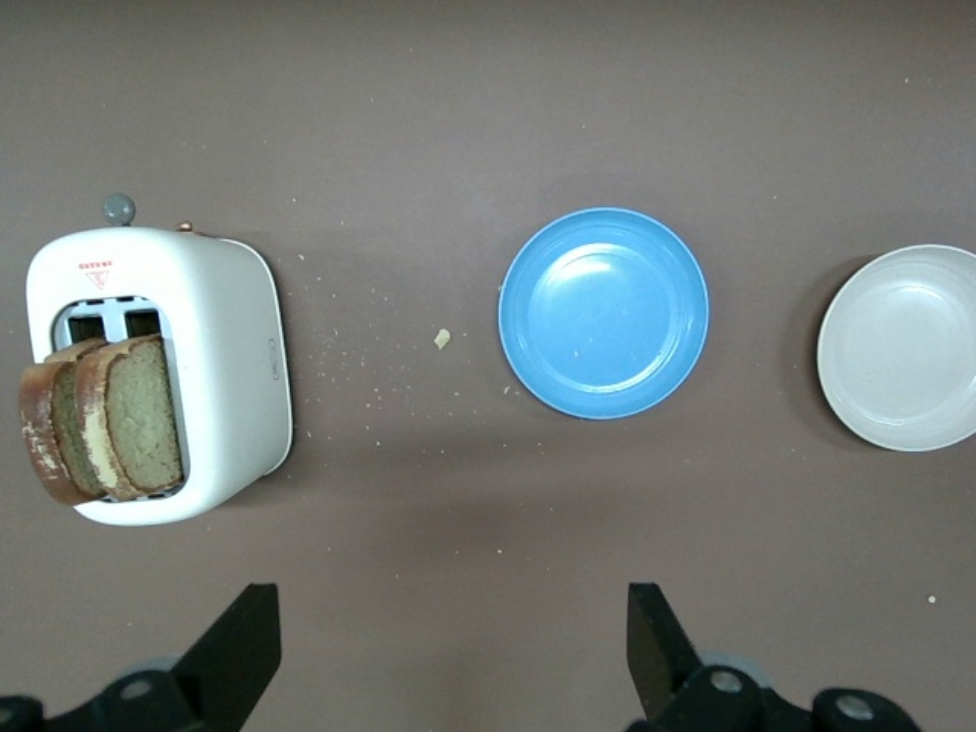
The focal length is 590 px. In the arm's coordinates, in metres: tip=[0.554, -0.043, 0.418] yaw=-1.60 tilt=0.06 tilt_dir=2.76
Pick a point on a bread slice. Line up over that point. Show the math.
Bread slice: pixel (124, 397)
Spot straight below the gripper: (491, 374)
Offset right in the image ≈ -0.238 m
Offset up in the image ≈ 0.018 m, after correcting for the viewing angle (in raw pixels, the point is below the landing spot)
Image right, in the arm's axes = (cos(yaw), sin(yaw)) = (cos(-1.60), sin(-1.60)) = (-0.029, -1.000)
Image up, in the arm's axes = (-sin(yaw), cos(yaw)) = (1.000, -0.029)
Move = offset right · image right + offset up · image up = -0.238 · (-0.029, -1.000) + 0.018 · (1.000, -0.029) = (0.025, 0.237) m
New position = tip + move = (0.554, -0.043) + (0.025, 0.237) = (0.579, 0.194) m
Distance to move = √(0.025² + 0.237²) = 0.238 m
Lined up already (within 0.02 m)? 0.238 ≥ 0.02, so no
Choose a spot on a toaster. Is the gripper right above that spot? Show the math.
Toaster: pixel (119, 282)
Spot straight below the gripper: (491, 374)
Offset right in the image ≈ -0.261 m
Offset up in the image ≈ 0.093 m
Image right, in the arm's axes = (cos(yaw), sin(yaw)) = (cos(-1.60), sin(-1.60)) = (-0.029, -1.000)
Image up, in the arm's axes = (-sin(yaw), cos(yaw)) = (1.000, -0.029)
Move = offset right · image right + offset up · image up = -0.261 · (-0.029, -1.000) + 0.093 · (1.000, -0.029) = (0.101, 0.258) m
New position = tip + move = (0.554, -0.043) + (0.101, 0.258) = (0.655, 0.215) m
Distance to move = √(0.101² + 0.258²) = 0.277 m
Lined up (within 0.02 m)? 0.277 ≥ 0.02, so no
